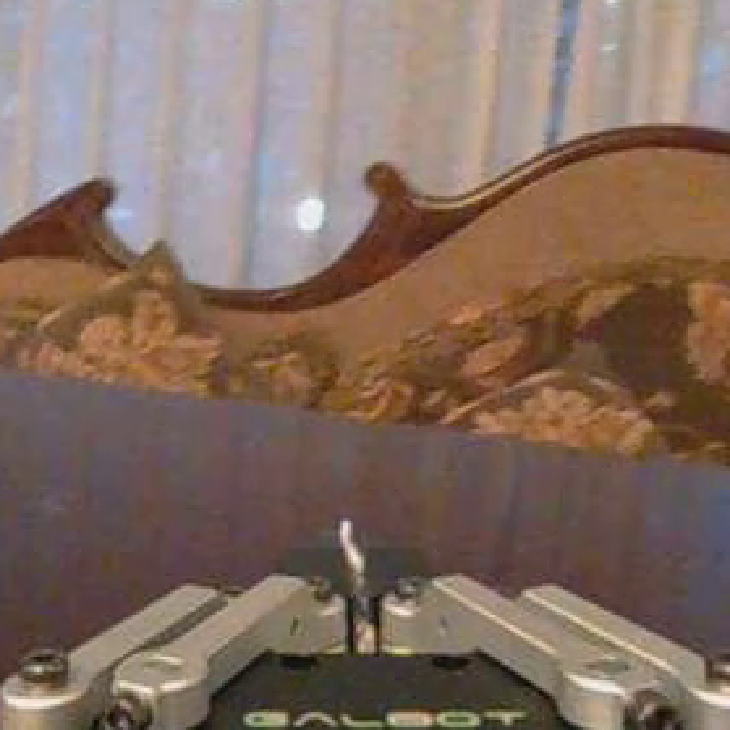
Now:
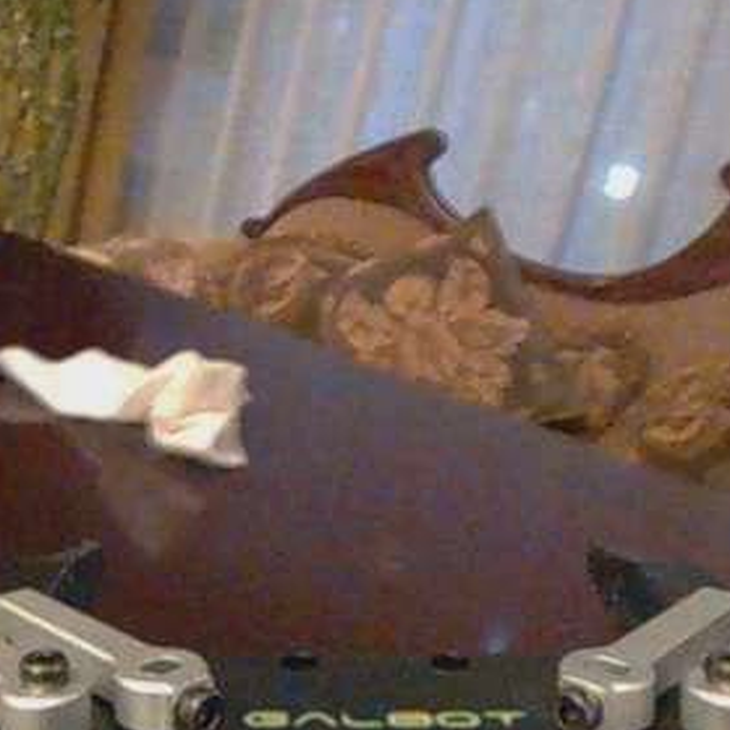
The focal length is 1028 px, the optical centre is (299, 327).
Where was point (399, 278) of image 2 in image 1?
[89, 321]
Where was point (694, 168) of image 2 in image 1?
[345, 182]
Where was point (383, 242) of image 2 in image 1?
[69, 291]
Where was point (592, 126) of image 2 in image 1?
[252, 161]
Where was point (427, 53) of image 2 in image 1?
[86, 111]
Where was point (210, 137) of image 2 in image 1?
out of view
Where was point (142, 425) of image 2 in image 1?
out of view
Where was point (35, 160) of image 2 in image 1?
out of view
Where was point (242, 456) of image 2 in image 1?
out of view
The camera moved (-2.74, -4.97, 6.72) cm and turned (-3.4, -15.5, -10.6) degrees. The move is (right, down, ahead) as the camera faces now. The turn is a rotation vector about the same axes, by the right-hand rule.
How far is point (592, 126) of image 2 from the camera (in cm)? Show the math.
In image 1: (252, 161)
Lens distortion: small
With the camera's turn undone = (252, 161) rotated by (3.4, 15.5, 10.6) degrees = (573, 112)
Parallax in x = 573 - 592 = -19 px
Pixels from centre = 573 - 299 = 274 px
Depth = (focal length * move right - pixels from centre * move ahead) / parallax = (1028 * (-2.74) - 274 * 6.72) / (-19) = (-2816.72 - 1841.28) / (-19) = -4658 / (-19) = 245.2 cm
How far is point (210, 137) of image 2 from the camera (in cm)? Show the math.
In image 1: out of view, so can't triangulate
Depth by eye: about 290.9 cm
